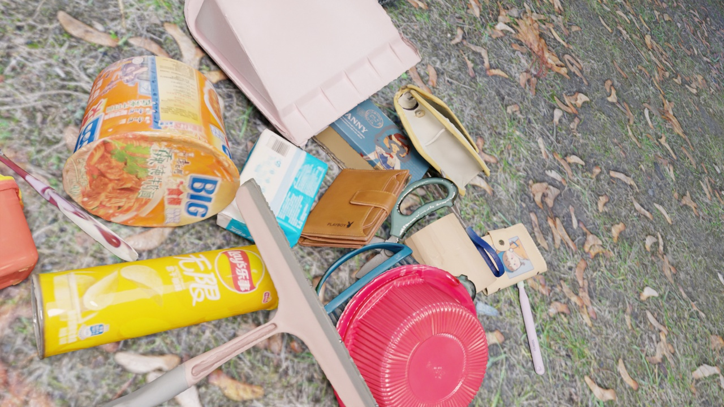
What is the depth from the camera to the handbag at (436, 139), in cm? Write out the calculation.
Edge pixels: (401, 87), (472, 179)
Actual span across the view ≈ 17.0 cm
Span in the image = √((472 - 401)² + (179 - 87)²) = 116 px
Focal length ≈ 520 px
Depth = focal length × actual span / span in the image = 520 × 17.0 / 116 = 76.2 cm
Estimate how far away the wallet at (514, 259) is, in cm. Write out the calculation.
Edge pixels: (483, 291), (546, 265)
Actual span across the view ≈ 10.2 cm
Span in the image = √((546 - 483)² + (291 - 265)²) = 68 px
Depth = focal length × actual span / span in the image = 520 × 10.2 / 68 = 78.0 cm
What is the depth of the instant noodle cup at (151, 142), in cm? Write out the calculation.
Edge pixels: (63, 169), (238, 171)
Actual span across the view ≈ 17.0 cm
Span in the image = √((238 - 63)² + (171 - 169)²) = 175 px
Depth = focal length × actual span / span in the image = 520 × 17.0 / 175 = 50.5 cm
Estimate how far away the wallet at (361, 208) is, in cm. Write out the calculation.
Edge pixels: (299, 244), (408, 171)
Actual span across the view ≈ 15.8 cm
Span in the image = √((408 - 299)² + (244 - 171)²) = 131 px
Depth = focal length × actual span / span in the image = 520 × 15.8 / 131 = 62.7 cm
